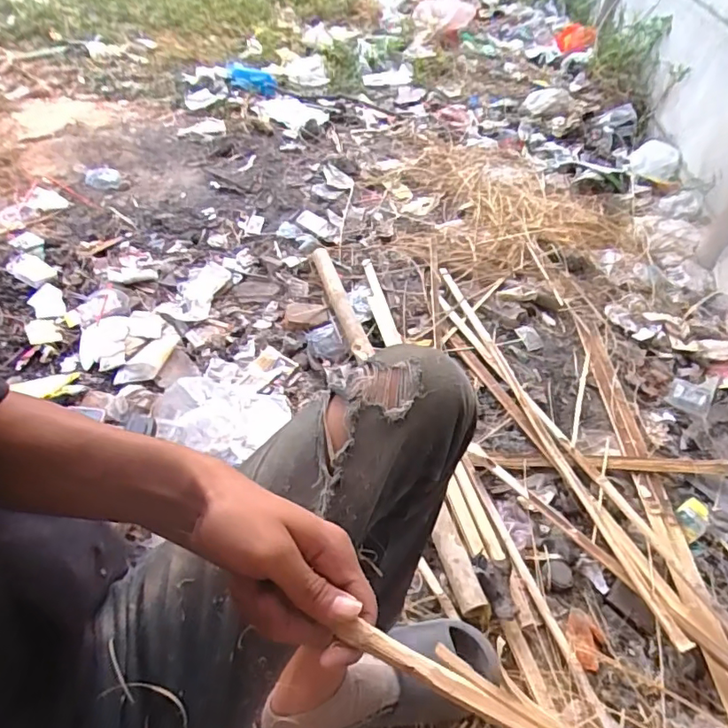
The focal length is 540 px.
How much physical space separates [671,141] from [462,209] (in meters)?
0.91

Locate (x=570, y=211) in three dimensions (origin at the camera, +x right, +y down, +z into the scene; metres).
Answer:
(0.594, -0.438, 1.560)

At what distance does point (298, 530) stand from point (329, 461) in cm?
13.6

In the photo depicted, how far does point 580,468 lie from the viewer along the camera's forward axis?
99.9 centimetres

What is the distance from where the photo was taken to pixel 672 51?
2.07 m

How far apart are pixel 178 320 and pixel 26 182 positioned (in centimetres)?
65.9

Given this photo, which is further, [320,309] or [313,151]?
[313,151]

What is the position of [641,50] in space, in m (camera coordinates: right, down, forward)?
(1.133, -1.281, 2.218)

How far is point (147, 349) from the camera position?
3.660 ft

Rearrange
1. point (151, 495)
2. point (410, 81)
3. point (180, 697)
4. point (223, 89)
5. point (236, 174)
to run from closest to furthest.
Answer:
1. point (151, 495)
2. point (180, 697)
3. point (236, 174)
4. point (223, 89)
5. point (410, 81)

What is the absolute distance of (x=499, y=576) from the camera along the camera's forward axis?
824 mm

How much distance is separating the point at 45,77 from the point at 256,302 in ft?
4.12

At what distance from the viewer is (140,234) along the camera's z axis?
1384 millimetres

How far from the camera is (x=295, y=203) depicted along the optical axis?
1.54 m

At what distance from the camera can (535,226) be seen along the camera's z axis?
4.875 ft

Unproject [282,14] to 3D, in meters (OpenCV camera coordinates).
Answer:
(-0.334, -1.425, 2.215)

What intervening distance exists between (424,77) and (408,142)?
527 mm

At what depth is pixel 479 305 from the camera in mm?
1292

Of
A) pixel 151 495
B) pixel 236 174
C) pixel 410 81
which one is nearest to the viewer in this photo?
pixel 151 495

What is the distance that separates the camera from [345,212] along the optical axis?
1.51 m

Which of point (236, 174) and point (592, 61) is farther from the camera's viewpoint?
point (592, 61)

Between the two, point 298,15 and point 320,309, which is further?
point 298,15

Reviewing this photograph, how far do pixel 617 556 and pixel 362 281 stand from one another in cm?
80.7
